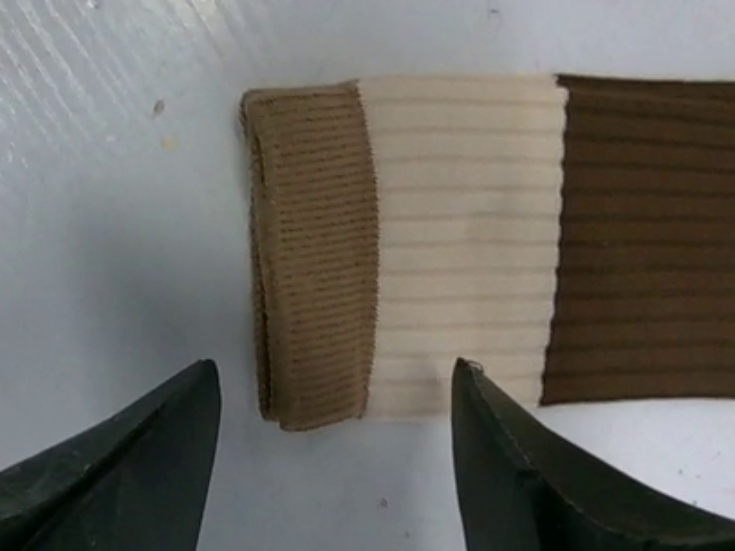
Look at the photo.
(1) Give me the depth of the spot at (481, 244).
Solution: 16.9 cm
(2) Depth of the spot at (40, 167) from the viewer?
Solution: 14.0 cm
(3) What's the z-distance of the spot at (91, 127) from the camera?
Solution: 14.1 cm
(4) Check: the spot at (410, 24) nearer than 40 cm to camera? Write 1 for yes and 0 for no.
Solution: 1
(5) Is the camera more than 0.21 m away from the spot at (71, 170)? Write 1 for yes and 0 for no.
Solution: 0
